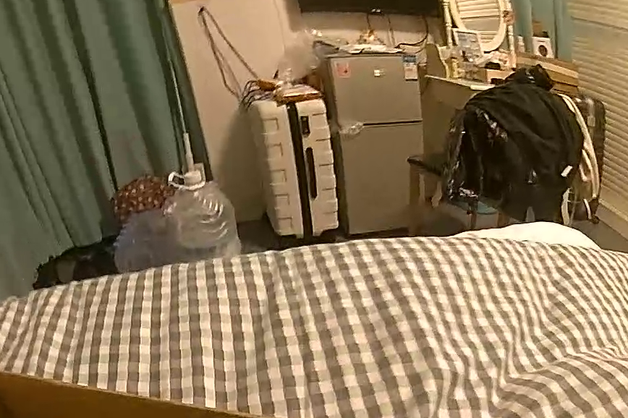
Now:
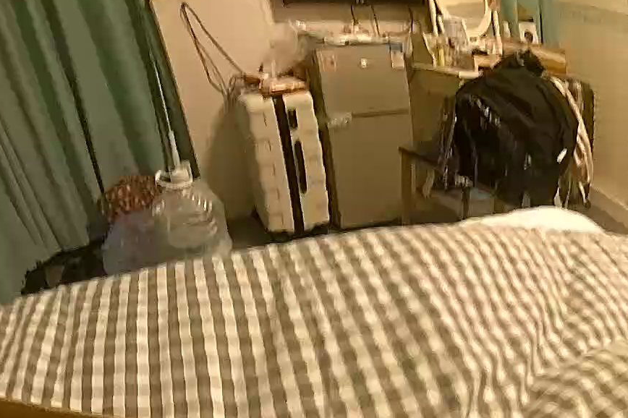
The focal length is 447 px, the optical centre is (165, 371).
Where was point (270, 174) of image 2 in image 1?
[281, 179]
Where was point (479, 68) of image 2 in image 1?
[491, 81]
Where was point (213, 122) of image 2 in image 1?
[228, 126]
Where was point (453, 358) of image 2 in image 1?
[427, 358]
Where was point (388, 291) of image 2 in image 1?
[372, 296]
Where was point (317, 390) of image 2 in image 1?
[299, 383]
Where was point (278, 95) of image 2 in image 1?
[292, 101]
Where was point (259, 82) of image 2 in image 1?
[273, 88]
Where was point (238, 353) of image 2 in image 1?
[231, 347]
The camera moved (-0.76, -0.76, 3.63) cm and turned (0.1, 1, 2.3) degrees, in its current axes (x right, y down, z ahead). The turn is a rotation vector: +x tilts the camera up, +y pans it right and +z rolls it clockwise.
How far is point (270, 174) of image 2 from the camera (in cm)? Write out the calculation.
Same point in image 1: (281, 179)
Lens distortion: too large to triangulate
Estimated depth ≈ 160.4 cm
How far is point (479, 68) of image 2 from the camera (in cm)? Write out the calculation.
Same point in image 1: (491, 81)
Lens distortion: too large to triangulate
Estimated depth ≈ 127.3 cm
